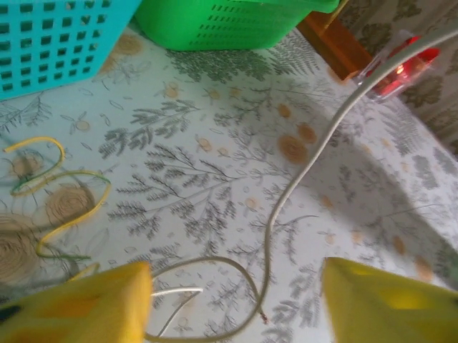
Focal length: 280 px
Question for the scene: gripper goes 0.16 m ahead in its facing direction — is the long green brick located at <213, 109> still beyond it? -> There isn't a long green brick in this view.
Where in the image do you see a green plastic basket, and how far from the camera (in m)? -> <229, 25>, 0.281 m
